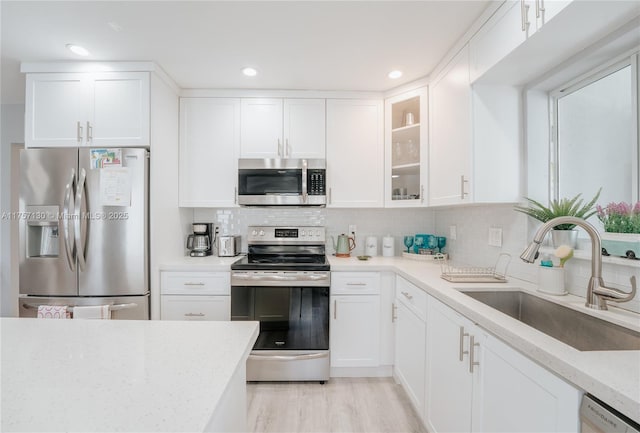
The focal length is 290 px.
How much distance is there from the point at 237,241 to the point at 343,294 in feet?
3.83

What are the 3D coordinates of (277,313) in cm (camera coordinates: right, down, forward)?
(-32, 73, 221)

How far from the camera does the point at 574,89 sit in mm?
1558

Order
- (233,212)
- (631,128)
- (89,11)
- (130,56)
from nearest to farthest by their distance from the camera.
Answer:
(631,128) → (89,11) → (130,56) → (233,212)

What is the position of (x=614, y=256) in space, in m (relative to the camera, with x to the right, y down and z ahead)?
(1.24, 0.17, 1.24)

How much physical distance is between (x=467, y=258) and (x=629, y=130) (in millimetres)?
1255

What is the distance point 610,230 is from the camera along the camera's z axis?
4.17 ft

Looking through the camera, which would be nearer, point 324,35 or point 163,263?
point 324,35

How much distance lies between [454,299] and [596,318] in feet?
1.60

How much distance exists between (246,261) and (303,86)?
1.56m

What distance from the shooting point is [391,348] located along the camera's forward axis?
2.29 m

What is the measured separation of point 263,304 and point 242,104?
170cm

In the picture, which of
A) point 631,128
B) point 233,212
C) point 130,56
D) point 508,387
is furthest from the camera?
point 233,212

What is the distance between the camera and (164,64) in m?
2.17

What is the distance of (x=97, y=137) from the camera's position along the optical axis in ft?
7.07

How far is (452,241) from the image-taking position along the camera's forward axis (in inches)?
100

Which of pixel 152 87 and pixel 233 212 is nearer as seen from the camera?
pixel 152 87

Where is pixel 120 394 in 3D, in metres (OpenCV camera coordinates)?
(-0.39, 0.35, 0.57)

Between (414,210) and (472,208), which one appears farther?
(414,210)

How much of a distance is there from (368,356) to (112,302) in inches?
74.8

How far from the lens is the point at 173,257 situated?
245 cm

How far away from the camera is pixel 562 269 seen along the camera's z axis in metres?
1.35

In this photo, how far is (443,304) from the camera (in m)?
1.46
